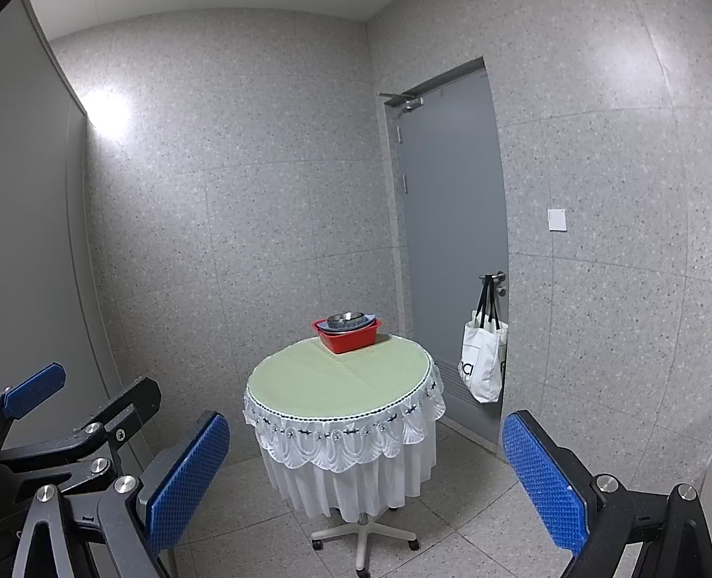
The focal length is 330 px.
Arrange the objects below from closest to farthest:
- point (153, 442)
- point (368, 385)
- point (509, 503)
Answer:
point (368, 385) < point (509, 503) < point (153, 442)

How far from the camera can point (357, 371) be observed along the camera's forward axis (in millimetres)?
989

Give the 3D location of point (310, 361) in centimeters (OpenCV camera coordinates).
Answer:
(-15.4, 24.4, 109.6)

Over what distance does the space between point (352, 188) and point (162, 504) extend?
2.067m

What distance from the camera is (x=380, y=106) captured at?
1.963m

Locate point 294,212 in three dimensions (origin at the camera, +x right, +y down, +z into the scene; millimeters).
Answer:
(-352, -440, 1843)

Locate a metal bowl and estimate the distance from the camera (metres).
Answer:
[344,319], 1.197 metres

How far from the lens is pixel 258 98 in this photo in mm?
1629

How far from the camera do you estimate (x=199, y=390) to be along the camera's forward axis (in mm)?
1674

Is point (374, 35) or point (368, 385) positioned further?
point (374, 35)

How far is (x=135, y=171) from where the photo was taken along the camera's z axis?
1.368 m

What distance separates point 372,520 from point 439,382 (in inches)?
30.37

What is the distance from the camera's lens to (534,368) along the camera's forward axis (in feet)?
4.481

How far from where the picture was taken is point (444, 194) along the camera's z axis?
5.827 feet

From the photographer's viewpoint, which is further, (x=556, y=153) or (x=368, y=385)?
(x=556, y=153)

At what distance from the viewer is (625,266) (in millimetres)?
912

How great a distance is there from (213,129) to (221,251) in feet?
2.243

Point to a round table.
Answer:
(341,379)

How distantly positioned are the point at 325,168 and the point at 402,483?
170.0 centimetres
